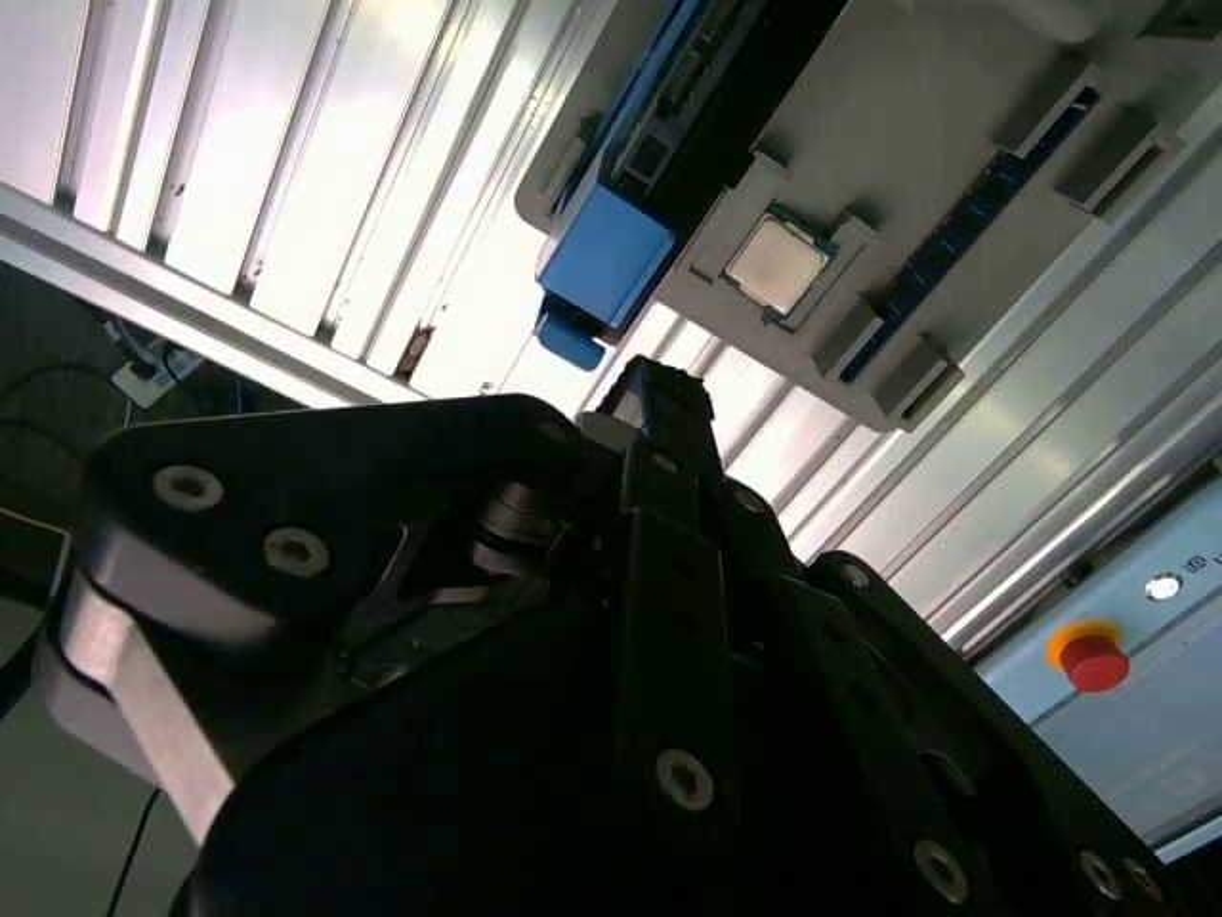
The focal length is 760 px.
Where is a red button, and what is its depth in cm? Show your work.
Pixel: (1093, 660)
Endpoints: (1079, 637), (1111, 689)
Size in the image = √((1111 - 1079)² + (689 - 637)²) = 61 px
Actual size ≈ 3.0 cm
Depth = focal length × actual size / size in the image = 760 × 3.0 / 61 = 37.4 cm
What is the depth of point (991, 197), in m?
0.289
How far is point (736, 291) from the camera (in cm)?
32.6
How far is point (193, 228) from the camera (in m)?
0.332
